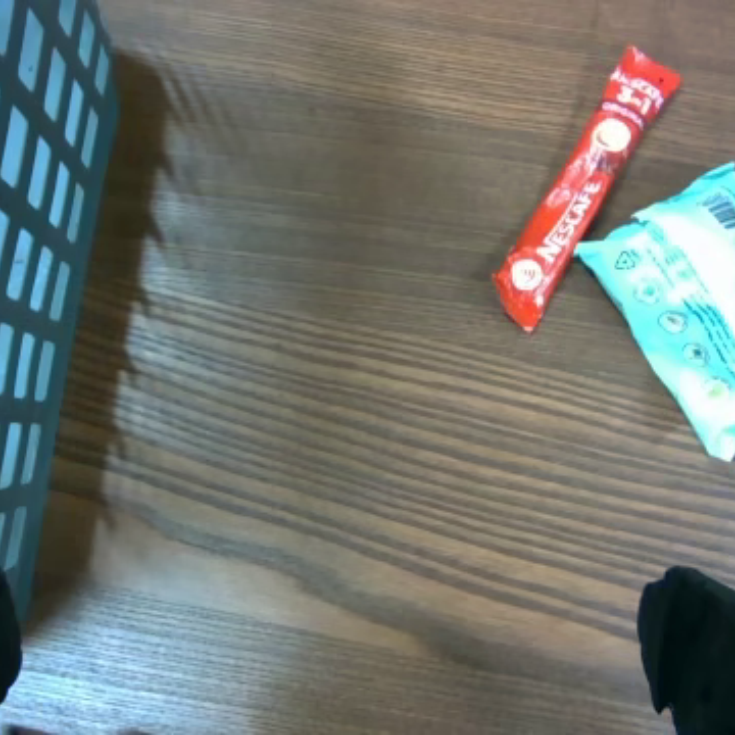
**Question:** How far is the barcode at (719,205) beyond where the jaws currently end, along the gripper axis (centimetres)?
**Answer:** 23 cm

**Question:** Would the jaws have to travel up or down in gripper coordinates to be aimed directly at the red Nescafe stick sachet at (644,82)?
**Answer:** up

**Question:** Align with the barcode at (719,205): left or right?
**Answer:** right

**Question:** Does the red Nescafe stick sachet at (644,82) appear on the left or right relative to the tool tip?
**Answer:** right

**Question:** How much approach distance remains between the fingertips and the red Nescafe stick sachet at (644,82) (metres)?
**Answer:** 0.29 m

